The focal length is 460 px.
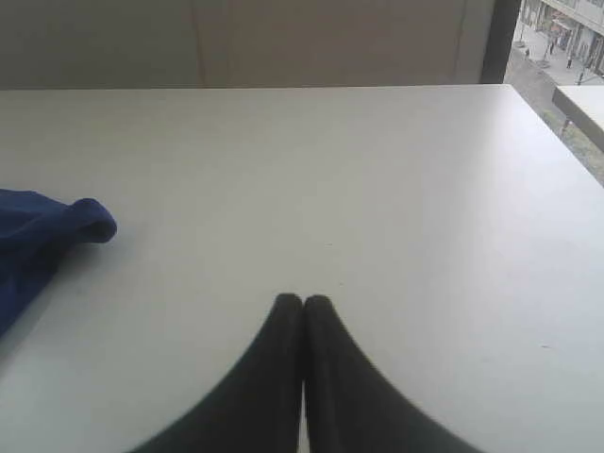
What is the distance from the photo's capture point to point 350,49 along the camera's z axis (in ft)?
3.18

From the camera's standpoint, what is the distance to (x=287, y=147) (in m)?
0.57

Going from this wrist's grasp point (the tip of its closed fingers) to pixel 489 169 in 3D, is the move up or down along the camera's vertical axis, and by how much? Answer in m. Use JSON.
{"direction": "up", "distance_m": 0.072}

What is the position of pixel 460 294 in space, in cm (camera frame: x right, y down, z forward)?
(12.1, 6.7, 35.5)

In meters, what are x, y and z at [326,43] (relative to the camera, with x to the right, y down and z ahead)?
(0.051, -0.327, 0.940)

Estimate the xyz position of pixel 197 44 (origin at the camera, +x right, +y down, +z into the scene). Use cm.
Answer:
(-18.8, -29.4, 85.1)

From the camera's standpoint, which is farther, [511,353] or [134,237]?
[134,237]

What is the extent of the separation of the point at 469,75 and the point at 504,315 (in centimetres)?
93.6

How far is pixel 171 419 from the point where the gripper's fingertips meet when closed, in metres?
0.20

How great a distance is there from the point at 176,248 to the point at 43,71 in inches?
25.23

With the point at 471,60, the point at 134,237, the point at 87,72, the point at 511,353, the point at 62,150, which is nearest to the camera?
the point at 511,353

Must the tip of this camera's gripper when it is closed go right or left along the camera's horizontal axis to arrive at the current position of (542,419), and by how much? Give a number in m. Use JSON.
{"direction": "right", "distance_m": 0.140}

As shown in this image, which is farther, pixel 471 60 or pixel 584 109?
pixel 471 60

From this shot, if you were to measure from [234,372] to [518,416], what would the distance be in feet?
0.84

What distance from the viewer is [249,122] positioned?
0.63 meters

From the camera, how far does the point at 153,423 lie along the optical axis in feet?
0.91

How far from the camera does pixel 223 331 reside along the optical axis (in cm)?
33.3

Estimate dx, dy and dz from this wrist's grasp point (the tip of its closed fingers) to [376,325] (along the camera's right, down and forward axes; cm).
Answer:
(5.4, 5.3, 21.3)

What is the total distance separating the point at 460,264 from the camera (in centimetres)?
38.4

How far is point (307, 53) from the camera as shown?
931 mm

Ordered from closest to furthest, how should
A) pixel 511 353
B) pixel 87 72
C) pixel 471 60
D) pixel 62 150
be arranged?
1. pixel 511 353
2. pixel 62 150
3. pixel 87 72
4. pixel 471 60

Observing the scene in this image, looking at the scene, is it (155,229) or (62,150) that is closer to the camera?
(155,229)

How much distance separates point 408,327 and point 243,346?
117 mm

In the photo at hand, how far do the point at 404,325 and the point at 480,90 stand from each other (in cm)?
49.2

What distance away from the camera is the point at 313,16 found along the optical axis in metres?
0.90

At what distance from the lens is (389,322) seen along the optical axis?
0.34 metres

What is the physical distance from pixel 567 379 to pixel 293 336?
0.27 m
